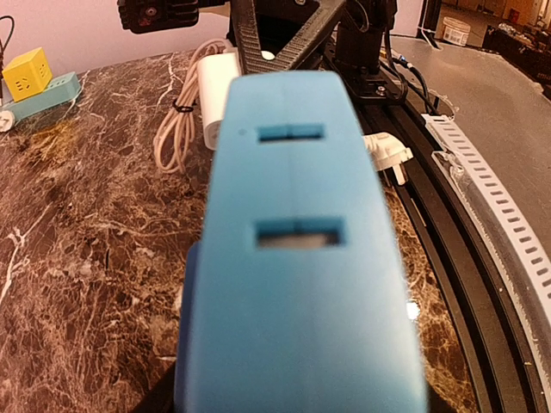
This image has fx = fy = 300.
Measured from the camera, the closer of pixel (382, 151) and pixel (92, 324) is pixel (92, 324).
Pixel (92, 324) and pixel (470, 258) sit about 0.269 metres from each other.
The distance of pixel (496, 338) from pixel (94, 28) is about 0.745 metres.
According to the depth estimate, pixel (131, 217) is 0.215 metres from the camera.
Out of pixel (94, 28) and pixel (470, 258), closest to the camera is pixel (470, 258).
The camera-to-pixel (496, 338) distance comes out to 0.142 metres.
